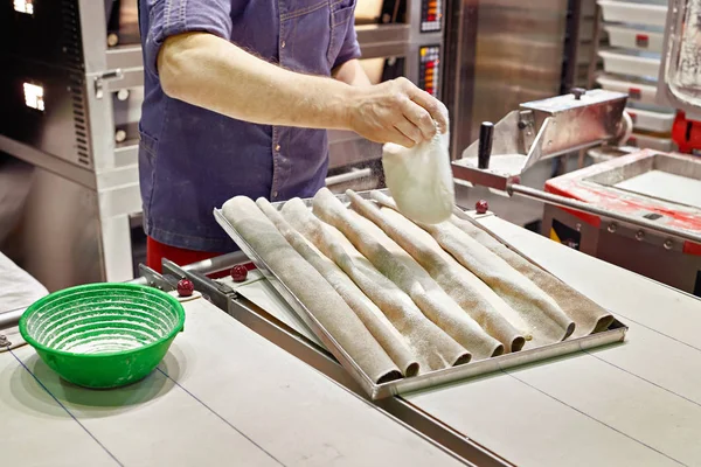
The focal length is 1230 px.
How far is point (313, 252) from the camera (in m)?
2.193
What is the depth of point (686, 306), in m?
2.184
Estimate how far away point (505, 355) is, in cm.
192.9
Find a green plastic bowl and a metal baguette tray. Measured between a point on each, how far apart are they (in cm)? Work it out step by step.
Green plastic bowl: pixel (103, 332), depth ≈ 195.3 cm
Metal baguette tray: pixel (438, 374), depth ≈ 188.0 cm
Gap across the image ≈ 53.1 cm
Depth gap = 195.3 - 188.0 = 7.3 cm
Straight-line distance = √(gap across the image² + depth gap²) = √(53.1² + 7.3²) = 53.6 cm
